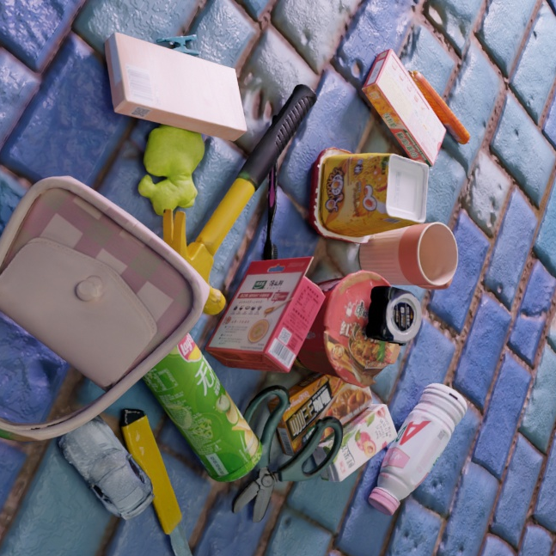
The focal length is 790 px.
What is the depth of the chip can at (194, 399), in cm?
85.8
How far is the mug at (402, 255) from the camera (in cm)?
106.6
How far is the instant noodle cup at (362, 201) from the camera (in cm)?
99.6
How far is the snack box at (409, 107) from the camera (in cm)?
109.9
